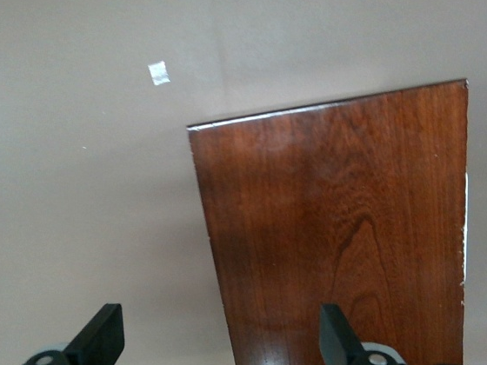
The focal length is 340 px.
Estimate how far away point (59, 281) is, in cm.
59.9
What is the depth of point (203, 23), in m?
0.482
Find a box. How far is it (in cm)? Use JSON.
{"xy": [341, 249], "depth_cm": 34.6}
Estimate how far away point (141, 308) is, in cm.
60.9
